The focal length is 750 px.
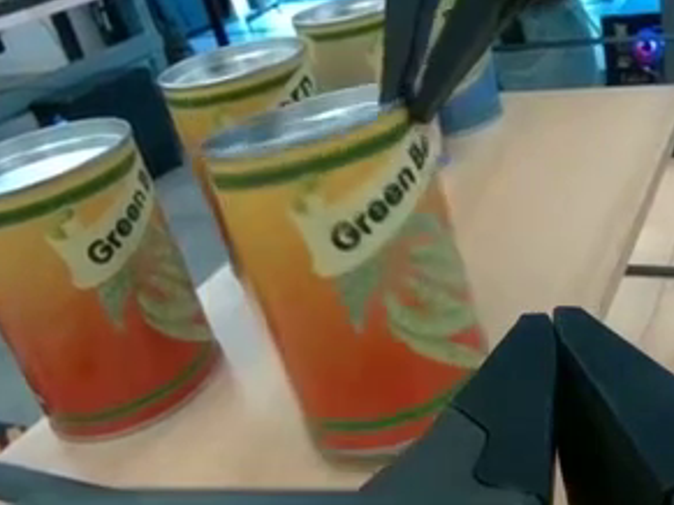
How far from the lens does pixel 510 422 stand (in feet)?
0.229

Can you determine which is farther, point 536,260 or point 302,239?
point 536,260

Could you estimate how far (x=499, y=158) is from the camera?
41.8cm

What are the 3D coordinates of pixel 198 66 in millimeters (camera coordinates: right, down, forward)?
(-61, -85, 351)

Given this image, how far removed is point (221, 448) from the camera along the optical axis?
26.8 cm

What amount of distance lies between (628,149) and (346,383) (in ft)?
0.774

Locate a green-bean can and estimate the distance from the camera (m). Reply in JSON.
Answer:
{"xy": [348, 272], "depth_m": 0.216}

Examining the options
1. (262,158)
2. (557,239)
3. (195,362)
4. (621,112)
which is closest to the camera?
(262,158)

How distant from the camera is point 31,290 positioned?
0.264 metres

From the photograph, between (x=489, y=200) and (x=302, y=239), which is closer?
(x=302, y=239)

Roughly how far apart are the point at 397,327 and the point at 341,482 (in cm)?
5.2

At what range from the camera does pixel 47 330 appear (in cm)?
27.1

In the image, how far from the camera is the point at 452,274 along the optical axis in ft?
0.764

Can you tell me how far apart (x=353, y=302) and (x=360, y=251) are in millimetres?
16

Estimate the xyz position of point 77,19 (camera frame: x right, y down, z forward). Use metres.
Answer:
(-1.166, -1.072, 3.641)

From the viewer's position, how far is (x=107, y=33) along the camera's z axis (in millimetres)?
3625

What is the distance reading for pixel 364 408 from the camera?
0.235 meters

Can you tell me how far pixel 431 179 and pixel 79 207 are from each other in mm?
114
